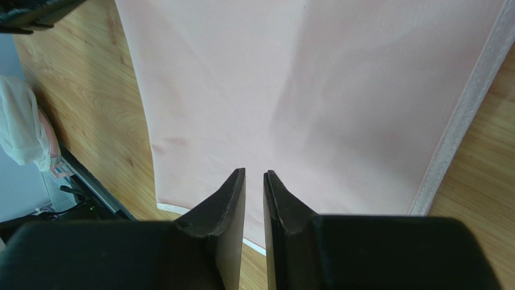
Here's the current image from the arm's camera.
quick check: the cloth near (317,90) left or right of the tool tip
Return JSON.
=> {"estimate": "right"}
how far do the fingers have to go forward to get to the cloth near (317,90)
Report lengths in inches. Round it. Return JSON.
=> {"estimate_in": 2}
